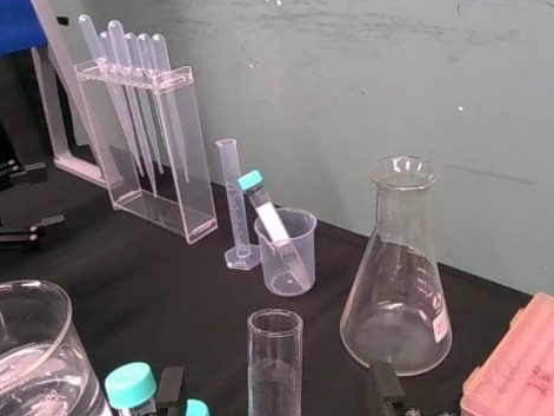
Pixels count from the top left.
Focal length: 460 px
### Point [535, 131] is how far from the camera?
I'd estimate 605 mm.

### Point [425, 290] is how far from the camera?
I'd estimate 326 mm.

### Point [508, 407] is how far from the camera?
I'd estimate 263 mm.

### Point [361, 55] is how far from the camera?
I'd estimate 728 mm.

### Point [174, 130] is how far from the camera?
I'd estimate 480 mm.

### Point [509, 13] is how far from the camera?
I'd estimate 569 mm.

